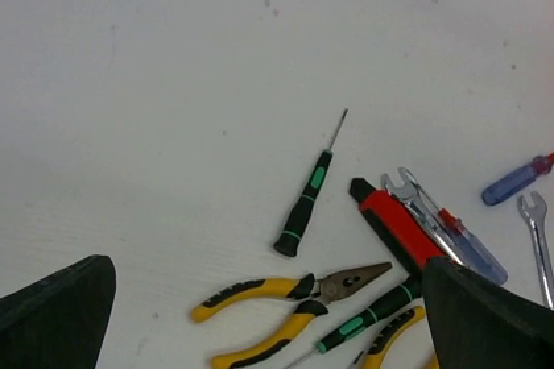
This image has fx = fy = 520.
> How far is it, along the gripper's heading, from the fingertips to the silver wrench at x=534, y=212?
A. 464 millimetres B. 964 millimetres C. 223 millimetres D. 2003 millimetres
C.
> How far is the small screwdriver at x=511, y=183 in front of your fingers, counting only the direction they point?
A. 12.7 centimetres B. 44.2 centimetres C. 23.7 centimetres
C.
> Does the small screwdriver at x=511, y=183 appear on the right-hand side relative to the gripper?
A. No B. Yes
B.
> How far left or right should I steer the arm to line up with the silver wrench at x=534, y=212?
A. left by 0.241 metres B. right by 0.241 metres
B.
